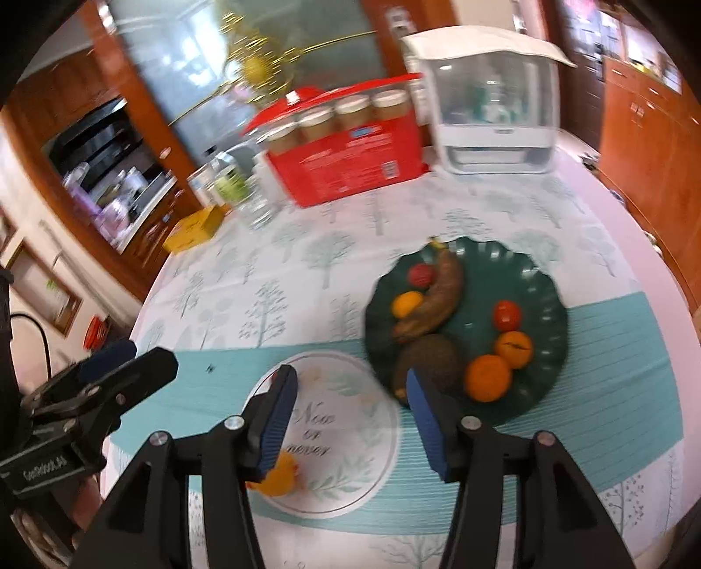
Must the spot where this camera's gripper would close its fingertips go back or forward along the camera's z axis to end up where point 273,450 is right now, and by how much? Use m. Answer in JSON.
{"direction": "back", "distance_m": 0.053}

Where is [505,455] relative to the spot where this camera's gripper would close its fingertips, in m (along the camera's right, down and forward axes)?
(0.048, 0.013, -0.064)

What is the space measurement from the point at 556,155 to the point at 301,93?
0.582 metres

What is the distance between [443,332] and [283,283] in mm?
262

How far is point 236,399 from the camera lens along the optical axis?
1.068 ft

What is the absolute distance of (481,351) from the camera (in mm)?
262

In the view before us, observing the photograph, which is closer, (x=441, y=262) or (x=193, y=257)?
(x=441, y=262)

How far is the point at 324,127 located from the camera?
38.9cm

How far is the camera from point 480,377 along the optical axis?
0.221 meters

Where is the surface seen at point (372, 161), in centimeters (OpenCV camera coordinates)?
(3.9, -26.1, 45.1)

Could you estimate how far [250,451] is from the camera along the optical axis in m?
0.069

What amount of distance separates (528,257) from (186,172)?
0.863m

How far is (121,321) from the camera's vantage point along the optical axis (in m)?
1.192

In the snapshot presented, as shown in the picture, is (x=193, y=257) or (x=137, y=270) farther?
(x=137, y=270)

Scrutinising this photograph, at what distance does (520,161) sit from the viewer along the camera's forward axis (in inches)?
16.01

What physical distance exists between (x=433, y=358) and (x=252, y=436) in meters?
0.184

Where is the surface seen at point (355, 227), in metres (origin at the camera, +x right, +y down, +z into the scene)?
(0.007, -0.128, 0.454)

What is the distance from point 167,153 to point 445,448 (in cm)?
90.0

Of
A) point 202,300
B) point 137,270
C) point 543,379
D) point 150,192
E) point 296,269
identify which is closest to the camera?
point 543,379

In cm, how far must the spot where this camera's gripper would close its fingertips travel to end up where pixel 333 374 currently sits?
18.8

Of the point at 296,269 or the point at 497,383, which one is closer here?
the point at 497,383

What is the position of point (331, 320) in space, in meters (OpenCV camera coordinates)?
(-0.027, 0.025, 0.356)

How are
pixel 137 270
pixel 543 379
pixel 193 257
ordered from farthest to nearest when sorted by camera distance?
pixel 137 270, pixel 193 257, pixel 543 379

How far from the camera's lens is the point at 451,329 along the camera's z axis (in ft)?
0.944

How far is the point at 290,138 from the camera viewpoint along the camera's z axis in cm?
40.0

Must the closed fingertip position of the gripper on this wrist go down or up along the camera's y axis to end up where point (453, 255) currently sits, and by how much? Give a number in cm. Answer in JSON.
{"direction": "up", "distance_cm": 9.3}

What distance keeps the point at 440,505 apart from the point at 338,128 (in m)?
0.550
